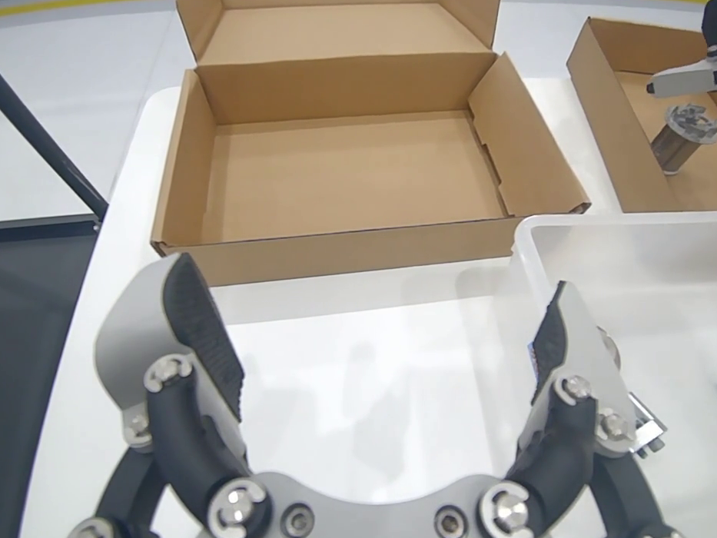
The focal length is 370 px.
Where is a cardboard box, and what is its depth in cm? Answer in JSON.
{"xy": [353, 125], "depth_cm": 41.0}
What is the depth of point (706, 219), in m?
0.249
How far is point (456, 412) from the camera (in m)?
0.267
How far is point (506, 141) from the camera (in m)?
0.355
